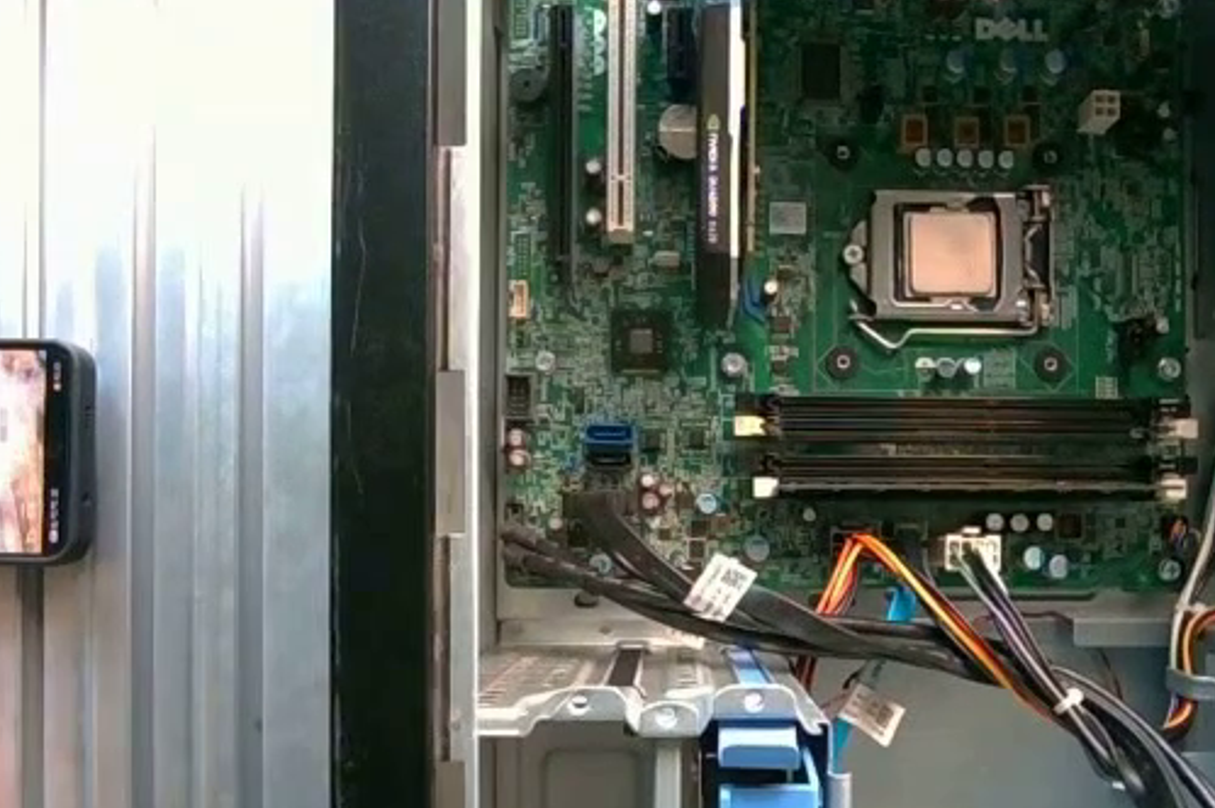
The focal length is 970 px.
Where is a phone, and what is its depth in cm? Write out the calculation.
Location: (6, 402)
Endpoints: (8, 341), (8, 563)
Apparent span = 563 − 341 = 222 px
Real span ≈ 7.8 cm
Depth = focal length × real span / apparent span = 970 × 7.8 / 222 = 34.1 cm
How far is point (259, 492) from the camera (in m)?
0.349
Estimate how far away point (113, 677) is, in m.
0.349
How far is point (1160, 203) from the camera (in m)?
0.344
